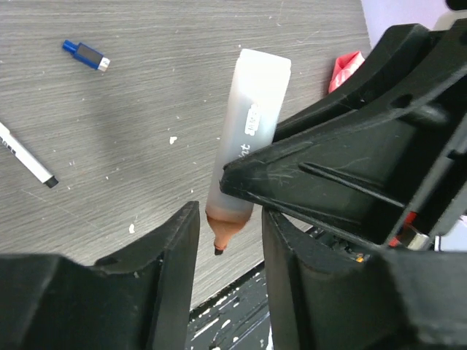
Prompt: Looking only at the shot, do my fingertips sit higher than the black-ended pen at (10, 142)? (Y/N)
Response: N.

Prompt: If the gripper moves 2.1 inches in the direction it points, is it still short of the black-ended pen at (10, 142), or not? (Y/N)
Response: Y

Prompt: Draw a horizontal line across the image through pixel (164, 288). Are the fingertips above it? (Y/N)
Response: Y.

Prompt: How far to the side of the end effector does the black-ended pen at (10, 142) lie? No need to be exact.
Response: 7 inches left, approximately.

